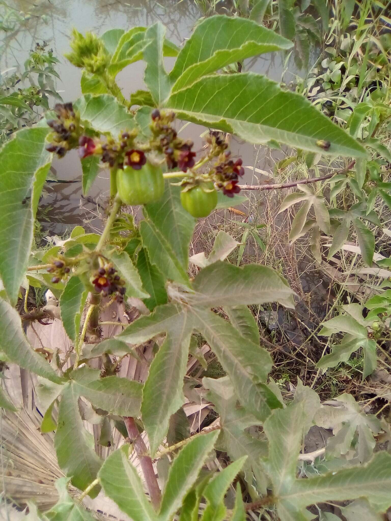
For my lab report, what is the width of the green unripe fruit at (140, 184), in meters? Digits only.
0.012
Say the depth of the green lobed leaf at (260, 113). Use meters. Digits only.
0.108
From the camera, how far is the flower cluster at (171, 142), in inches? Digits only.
4.1
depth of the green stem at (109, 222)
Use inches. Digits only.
4.8
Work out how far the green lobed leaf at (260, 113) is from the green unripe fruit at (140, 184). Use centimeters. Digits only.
3.6
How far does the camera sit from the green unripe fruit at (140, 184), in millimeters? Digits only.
104
